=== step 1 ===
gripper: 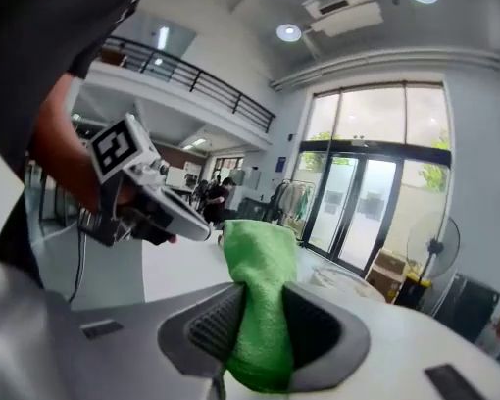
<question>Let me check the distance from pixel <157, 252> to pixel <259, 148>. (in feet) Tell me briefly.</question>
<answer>Straight-line distance, pixel <157, 252> to pixel <259, 148>: 15.3 feet.</answer>
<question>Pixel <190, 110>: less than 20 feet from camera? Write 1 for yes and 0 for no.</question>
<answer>1</answer>
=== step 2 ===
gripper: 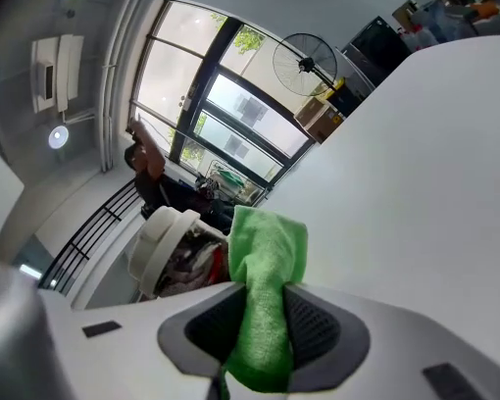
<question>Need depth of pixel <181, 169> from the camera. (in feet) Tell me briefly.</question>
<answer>The distance between the lens and pixel <181, 169> is 12.6 feet.</answer>
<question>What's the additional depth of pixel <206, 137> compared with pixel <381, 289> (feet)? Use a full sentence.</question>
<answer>Behind pixel <381, 289>, at a greater camera distance, sits pixel <206, 137>, by 10.5 feet.</answer>
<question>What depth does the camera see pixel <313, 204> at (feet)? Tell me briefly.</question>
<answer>By my estimate, pixel <313, 204> is 1.0 feet from the camera.</answer>
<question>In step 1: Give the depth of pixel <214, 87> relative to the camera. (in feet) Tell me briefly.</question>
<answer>Pixel <214, 87> lies at roughly 11.4 feet from the camera.</answer>
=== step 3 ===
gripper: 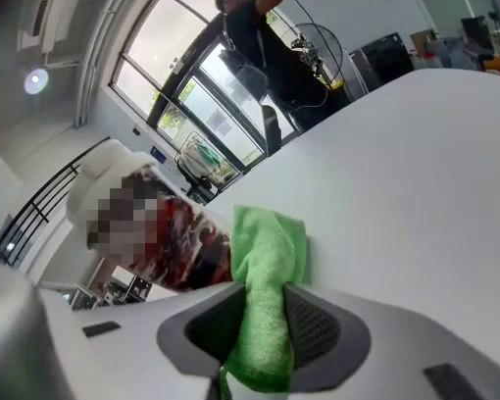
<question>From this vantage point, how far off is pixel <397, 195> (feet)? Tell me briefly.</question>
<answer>The distance between the lens and pixel <397, 195> is 0.4 feet.</answer>
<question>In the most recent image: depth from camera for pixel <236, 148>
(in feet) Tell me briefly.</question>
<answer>The depth of pixel <236, 148> is 10.8 feet.</answer>
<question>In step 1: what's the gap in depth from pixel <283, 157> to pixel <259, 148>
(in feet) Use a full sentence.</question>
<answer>The camera's distance to pixel <259, 148> is greater than its distance to pixel <283, 157> by 2.0 feet.</answer>
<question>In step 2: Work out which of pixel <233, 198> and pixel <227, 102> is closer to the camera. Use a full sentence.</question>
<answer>In the comparison between pixel <233, 198> and pixel <227, 102>, the closer to the camera is pixel <227, 102>.</answer>
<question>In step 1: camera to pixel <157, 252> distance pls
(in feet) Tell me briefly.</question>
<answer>The camera sees pixel <157, 252> at a depth of 1.4 feet.</answer>
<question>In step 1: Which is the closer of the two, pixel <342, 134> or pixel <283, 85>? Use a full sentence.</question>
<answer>From the camera's viewpoint, the closer of pixel <342, 134> and pixel <283, 85> is pixel <342, 134>.</answer>
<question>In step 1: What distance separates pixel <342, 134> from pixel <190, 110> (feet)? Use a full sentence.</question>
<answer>The segment joining pixel <342, 134> and pixel <190, 110> has a length of 12.2 feet.</answer>
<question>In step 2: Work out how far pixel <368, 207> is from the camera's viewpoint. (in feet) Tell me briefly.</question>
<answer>Pixel <368, 207> is at a depth of 0.6 feet.</answer>
